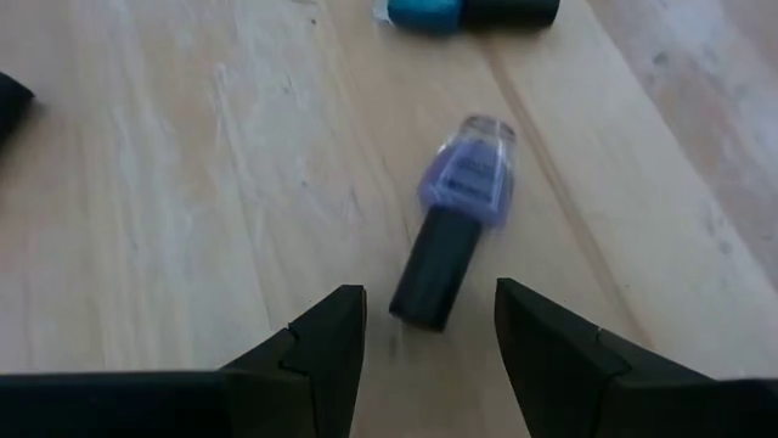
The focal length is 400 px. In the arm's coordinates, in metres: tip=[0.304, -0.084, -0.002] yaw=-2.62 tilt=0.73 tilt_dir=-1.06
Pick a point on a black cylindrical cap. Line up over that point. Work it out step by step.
Black cylindrical cap: at (446, 239)
Spot straight below the gripper: (428, 291)
Error right in the picture: about 0.005 m
Error up in the picture: about 0.012 m
Picture right, in the arm's axes = (cos(yaw), sin(yaw)) = (cos(-2.62), sin(-2.62)) = (-0.867, -0.498)
Picture up, in the arm's axes = (-sin(yaw), cos(yaw)) = (0.498, -0.867)
Move = error right * picture right + error up * picture up = 0.005 * (-0.867, -0.498) + 0.012 * (0.498, -0.867) = (0.002, -0.013) m
Target = tip + move = (0.304, -0.084) + (0.002, -0.013) = (0.306, -0.097) m
Length of the move = sqrt(0.002^2 + (-0.013)^2) = 0.013 m
Lined up before the move (within 0.02 m)? 0.013 < 0.02, so yes
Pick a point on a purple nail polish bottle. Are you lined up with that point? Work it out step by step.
Purple nail polish bottle: at (466, 187)
Spot straight below the gripper: (428, 291)
Error right in the picture: about 0.010 m
Error up in the picture: about 0.026 m
Picture right, in the arm's axes = (cos(yaw), sin(yaw)) = (cos(-2.62), sin(-2.62)) = (-0.867, -0.498)
Picture up, in the arm's axes = (-sin(yaw), cos(yaw)) = (0.498, -0.867)
Move = error right * picture right + error up * picture up = 0.010 * (-0.867, -0.498) + 0.026 * (0.498, -0.867) = (0.004, -0.028) m
Target = tip + move = (0.304, -0.084) + (0.004, -0.028) = (0.308, -0.112) m
Length of the move = sqrt(0.004^2 + (-0.028)^2) = 0.028 m
Lined up (within 0.02 m)? 0.028 >= 0.02, so no
